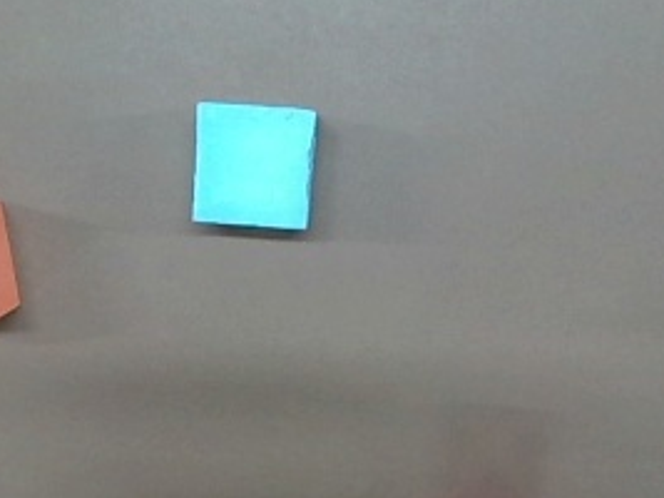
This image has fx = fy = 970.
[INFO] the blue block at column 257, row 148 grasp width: 58 millimetres
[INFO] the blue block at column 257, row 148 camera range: 485 millimetres
